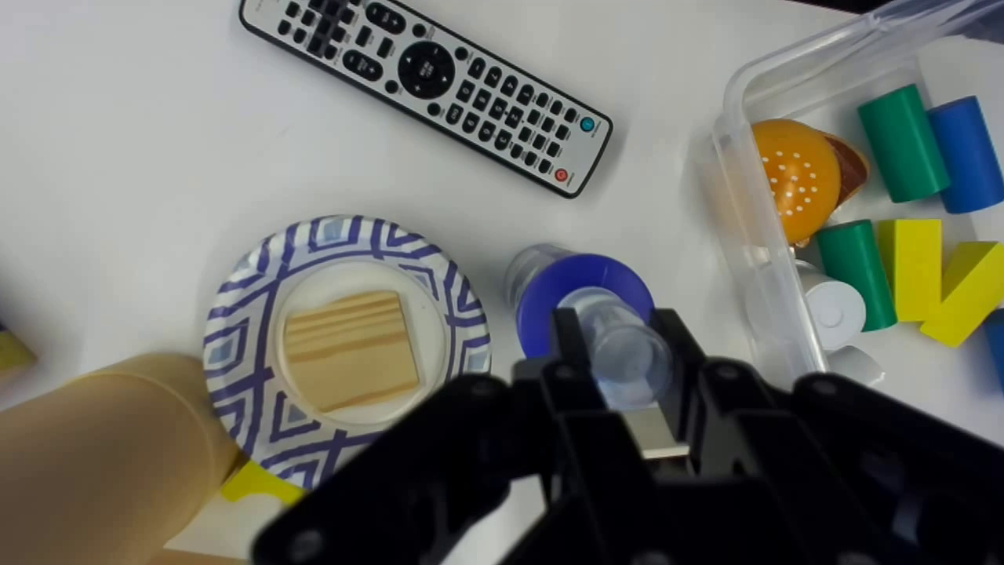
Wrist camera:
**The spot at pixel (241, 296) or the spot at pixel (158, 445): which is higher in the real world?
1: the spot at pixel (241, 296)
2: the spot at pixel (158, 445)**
2: the spot at pixel (158, 445)

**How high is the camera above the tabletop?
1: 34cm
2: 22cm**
1: 34cm

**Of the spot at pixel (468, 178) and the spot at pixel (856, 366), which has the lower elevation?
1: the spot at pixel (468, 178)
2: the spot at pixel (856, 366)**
1: the spot at pixel (468, 178)

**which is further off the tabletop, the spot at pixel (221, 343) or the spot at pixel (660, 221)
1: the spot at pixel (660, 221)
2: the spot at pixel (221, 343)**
2: the spot at pixel (221, 343)

